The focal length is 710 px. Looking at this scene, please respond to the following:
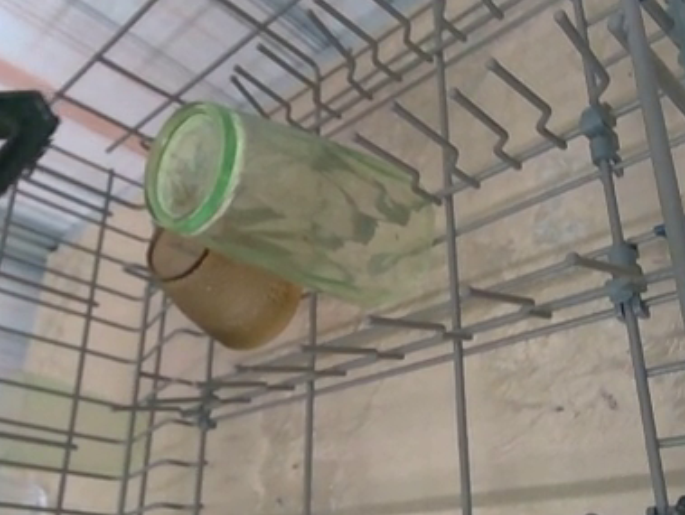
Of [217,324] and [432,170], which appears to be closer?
[217,324]

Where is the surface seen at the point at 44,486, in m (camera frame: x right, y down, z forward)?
(-0.312, 0.241, 0.721)

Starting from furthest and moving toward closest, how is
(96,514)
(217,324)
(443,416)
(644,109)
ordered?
(96,514), (217,324), (443,416), (644,109)

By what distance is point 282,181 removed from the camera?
31.8 cm

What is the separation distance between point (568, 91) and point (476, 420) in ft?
0.633

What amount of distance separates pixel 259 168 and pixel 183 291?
12.8 centimetres

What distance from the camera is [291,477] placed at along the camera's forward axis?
463 mm

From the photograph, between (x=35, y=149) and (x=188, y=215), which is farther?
(x=188, y=215)

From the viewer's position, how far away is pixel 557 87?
42.0cm

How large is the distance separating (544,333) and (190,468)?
323 mm

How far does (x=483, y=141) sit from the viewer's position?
0.448m

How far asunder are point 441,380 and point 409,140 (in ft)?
0.582

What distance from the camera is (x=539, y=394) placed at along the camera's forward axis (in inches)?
14.09

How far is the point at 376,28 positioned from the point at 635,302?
37.7 centimetres

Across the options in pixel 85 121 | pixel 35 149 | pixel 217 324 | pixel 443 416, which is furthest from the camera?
pixel 85 121

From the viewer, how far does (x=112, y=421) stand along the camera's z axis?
0.661 m

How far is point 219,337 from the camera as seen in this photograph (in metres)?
0.444

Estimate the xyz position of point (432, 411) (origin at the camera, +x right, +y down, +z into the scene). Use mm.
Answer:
(51, 87, 401)

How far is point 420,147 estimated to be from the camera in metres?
0.487

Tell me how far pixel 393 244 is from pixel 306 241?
56 millimetres

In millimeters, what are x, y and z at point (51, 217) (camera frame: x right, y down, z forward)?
(-392, -53, 944)

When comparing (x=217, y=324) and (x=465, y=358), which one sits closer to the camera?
(x=465, y=358)

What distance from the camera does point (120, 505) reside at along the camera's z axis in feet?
1.795
